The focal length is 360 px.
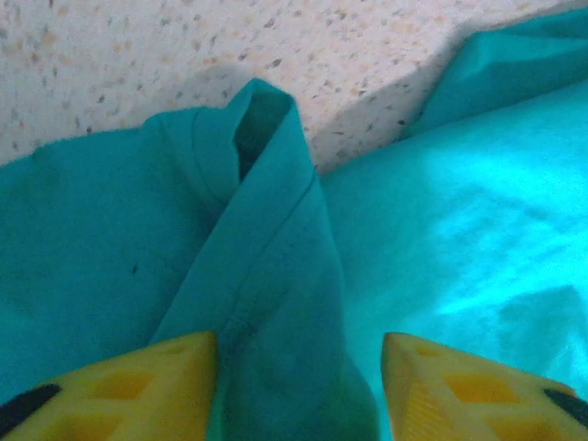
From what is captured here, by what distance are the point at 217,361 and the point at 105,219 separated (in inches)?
2.08

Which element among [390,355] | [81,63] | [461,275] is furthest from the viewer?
[461,275]

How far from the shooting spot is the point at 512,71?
140 mm

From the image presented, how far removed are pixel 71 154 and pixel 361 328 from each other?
10.8cm

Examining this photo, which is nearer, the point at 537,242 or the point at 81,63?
the point at 81,63

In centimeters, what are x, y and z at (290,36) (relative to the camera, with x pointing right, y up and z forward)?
(-0.1, 6.4, 12.4)

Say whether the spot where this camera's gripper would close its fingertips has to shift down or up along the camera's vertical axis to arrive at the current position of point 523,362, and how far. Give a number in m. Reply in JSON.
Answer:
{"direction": "down", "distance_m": 0.025}

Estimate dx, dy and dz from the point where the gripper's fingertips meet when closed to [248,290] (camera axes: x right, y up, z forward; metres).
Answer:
(-0.013, 0.015, 0.003)

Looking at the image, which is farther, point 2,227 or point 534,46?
point 534,46

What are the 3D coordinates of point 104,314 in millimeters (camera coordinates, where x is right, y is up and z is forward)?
(-56, -28, 104)

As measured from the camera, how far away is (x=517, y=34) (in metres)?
0.144

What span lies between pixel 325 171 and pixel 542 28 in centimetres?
11.3

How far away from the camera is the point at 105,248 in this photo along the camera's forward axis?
0.346 ft

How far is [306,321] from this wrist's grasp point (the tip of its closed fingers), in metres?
0.008

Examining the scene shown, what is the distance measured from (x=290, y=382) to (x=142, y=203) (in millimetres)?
66

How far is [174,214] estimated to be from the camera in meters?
0.109

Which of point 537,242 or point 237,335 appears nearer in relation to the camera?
point 237,335

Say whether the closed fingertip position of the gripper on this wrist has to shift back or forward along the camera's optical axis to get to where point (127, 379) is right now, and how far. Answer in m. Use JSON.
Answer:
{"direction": "back", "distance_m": 0.022}

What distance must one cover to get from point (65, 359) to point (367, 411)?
8.8 centimetres

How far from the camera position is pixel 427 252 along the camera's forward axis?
12.9 cm

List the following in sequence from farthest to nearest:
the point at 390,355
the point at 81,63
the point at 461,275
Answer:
1. the point at 461,275
2. the point at 81,63
3. the point at 390,355

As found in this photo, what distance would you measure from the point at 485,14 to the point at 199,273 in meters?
0.150

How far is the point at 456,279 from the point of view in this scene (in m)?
0.134

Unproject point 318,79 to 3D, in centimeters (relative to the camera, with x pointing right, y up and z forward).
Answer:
(0.9, 5.0, 12.8)

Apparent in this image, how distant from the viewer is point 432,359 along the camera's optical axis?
74 millimetres

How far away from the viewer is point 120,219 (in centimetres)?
10.6

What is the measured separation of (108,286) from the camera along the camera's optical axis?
0.105m
